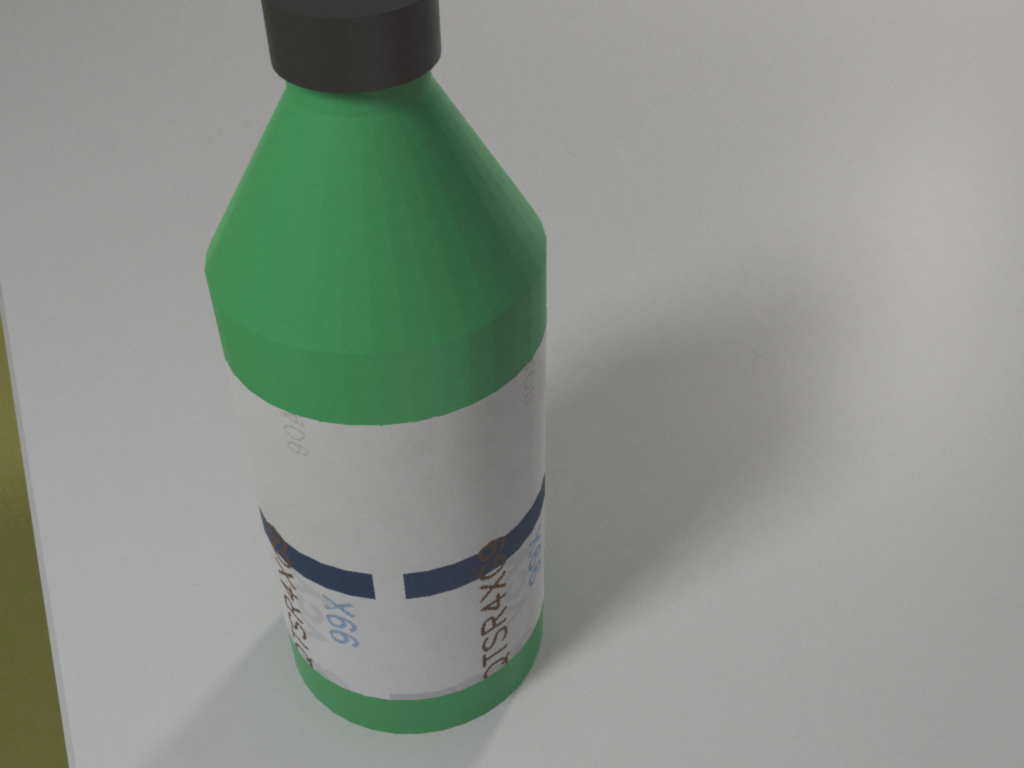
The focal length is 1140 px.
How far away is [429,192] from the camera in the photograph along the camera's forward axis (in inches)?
7.91

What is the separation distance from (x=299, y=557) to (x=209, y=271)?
0.222ft

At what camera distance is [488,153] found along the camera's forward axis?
21.9 cm

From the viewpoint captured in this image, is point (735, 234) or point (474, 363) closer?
point (474, 363)

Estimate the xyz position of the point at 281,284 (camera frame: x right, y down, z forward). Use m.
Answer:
(-0.041, -0.018, 0.204)

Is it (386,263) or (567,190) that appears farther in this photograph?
(567,190)

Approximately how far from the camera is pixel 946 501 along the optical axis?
13.40 inches

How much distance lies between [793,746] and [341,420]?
0.15 meters

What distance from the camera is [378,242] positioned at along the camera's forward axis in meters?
0.20

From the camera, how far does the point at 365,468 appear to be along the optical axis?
8.73 inches

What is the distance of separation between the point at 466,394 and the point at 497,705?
10.8 cm

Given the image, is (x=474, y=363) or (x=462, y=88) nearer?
(x=474, y=363)

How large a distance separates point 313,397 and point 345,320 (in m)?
0.02

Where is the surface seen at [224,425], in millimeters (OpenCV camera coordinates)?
(-93, 13, 369)

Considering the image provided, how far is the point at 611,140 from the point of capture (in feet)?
1.66

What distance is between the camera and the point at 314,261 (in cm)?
20.1

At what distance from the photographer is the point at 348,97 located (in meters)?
0.19
